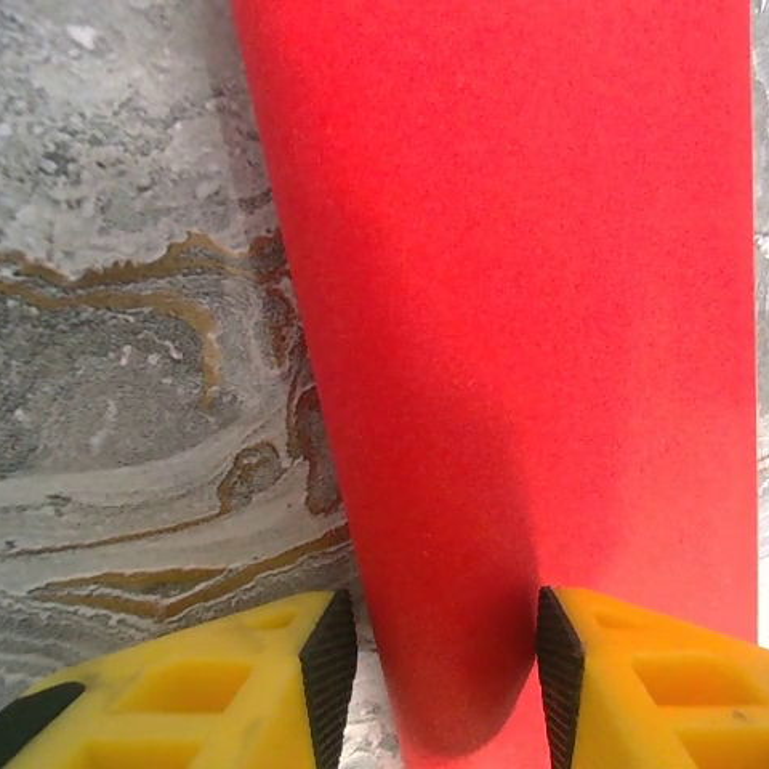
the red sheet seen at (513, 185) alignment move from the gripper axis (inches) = 0.4 to the right, 2.3 up
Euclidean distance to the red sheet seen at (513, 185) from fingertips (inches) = 2.5
